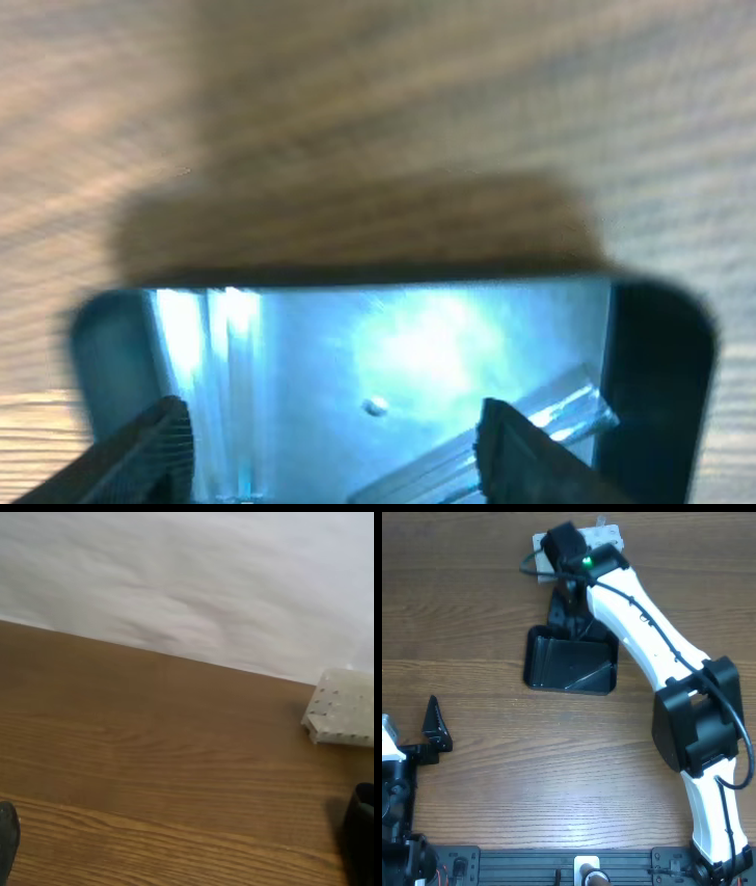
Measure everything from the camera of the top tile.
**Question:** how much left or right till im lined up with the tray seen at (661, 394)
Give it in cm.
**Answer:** 9.6 cm to the right or so.

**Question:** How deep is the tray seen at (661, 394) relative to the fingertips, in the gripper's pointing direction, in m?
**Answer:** 0.040 m.

